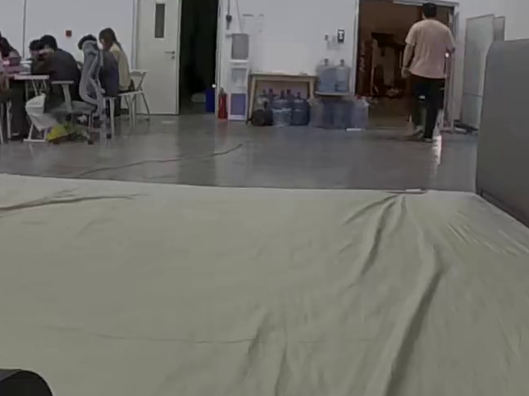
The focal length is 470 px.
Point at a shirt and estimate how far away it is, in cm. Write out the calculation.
Pixel: (431, 44)
Edges: (428, 78), (431, 18)
Size in the image = sqrt((431 - 428)**2 + (78 - 18)**2) = 60 px
Actual size ~ 82.0 cm
Distance = focal length * actual size / size in the image = 470 * 82.0 / 60 = 642.3 cm
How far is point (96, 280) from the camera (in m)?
0.759
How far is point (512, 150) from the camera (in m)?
1.242
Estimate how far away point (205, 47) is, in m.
7.347
